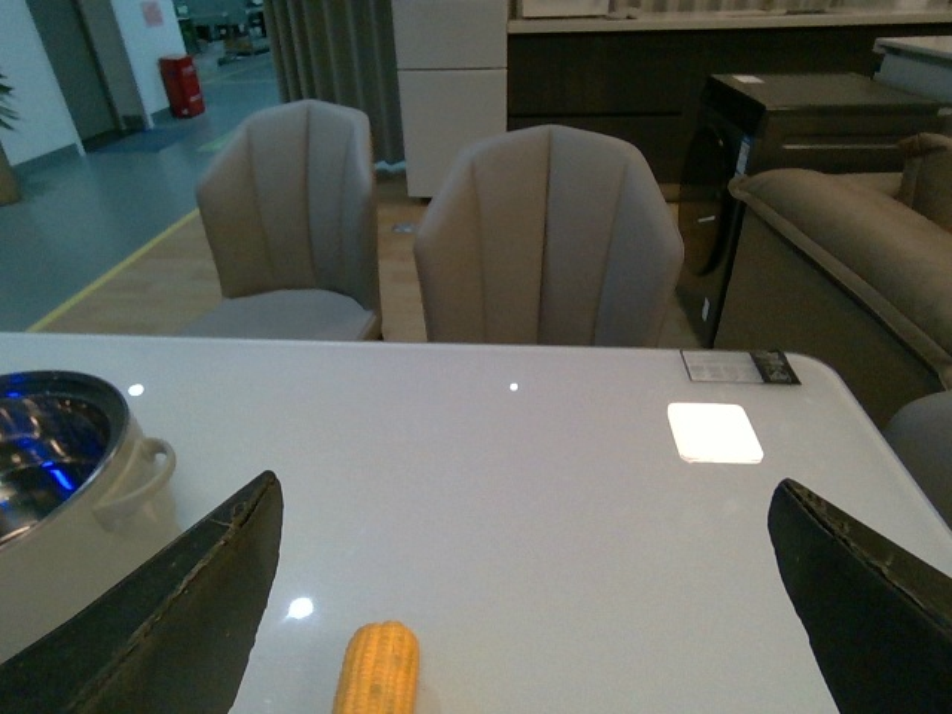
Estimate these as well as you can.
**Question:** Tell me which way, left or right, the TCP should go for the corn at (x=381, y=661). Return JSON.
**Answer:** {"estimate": "left"}

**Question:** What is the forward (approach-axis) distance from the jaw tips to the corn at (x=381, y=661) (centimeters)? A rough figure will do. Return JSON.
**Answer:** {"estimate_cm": 16}

